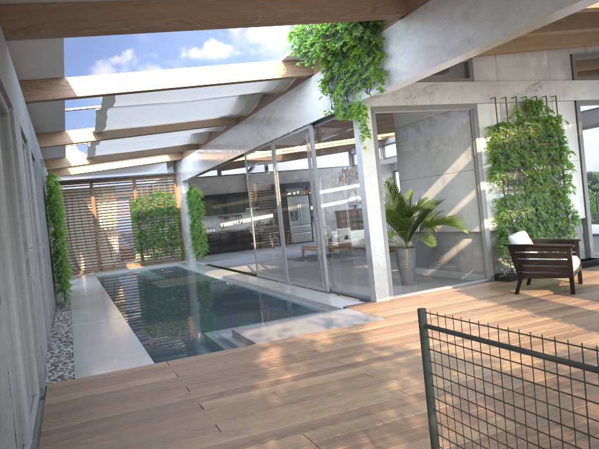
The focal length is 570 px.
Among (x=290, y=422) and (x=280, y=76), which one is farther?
(x=280, y=76)

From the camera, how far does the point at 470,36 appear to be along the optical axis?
5.46m

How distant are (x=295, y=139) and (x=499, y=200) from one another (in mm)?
3504

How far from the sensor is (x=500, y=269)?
8677mm

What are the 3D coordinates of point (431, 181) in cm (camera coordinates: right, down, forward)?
(189, -62, 817)

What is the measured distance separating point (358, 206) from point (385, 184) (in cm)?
52

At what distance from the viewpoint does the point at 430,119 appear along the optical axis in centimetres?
818

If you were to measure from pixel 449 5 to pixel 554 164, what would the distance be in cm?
417

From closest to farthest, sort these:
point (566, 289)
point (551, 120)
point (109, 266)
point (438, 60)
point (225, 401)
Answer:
point (225, 401)
point (438, 60)
point (566, 289)
point (551, 120)
point (109, 266)

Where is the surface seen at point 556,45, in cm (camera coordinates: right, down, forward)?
(380, -264, 838)

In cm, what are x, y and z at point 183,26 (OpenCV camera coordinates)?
(-112, -190, 546)

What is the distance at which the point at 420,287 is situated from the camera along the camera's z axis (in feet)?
26.5

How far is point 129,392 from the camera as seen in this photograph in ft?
15.4

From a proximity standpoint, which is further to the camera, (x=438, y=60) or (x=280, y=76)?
(x=280, y=76)

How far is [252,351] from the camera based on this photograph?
5.65 metres

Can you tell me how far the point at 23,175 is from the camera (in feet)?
17.3

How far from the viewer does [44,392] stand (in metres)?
4.98

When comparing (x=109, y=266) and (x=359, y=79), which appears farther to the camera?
(x=109, y=266)

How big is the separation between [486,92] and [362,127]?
8.01 feet

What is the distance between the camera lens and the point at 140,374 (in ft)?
17.1

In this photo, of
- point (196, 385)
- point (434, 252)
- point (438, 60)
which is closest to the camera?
point (196, 385)

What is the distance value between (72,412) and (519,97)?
7533 mm

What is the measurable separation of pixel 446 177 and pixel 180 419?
561 centimetres
